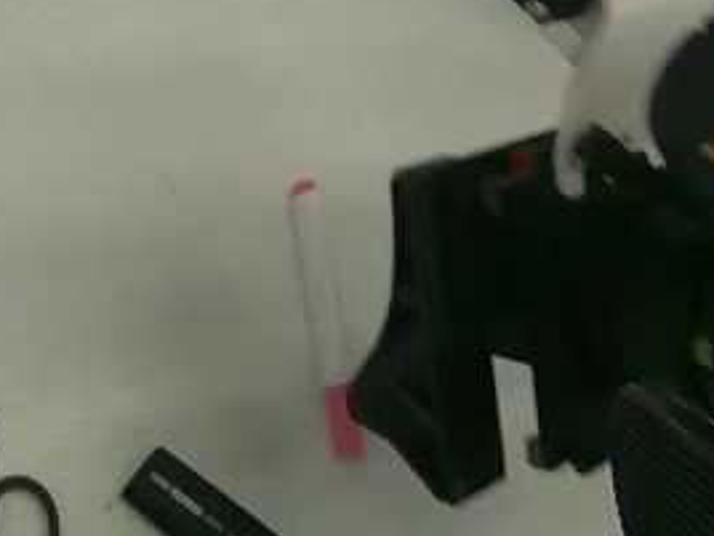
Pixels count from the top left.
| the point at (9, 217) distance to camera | 39.8 cm. |
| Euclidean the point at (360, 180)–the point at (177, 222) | 9.4 cm. |
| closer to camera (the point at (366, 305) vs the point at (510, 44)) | The point at (366, 305). |
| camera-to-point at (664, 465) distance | 12.5 cm. |
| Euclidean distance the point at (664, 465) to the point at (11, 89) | 35.5 cm. |
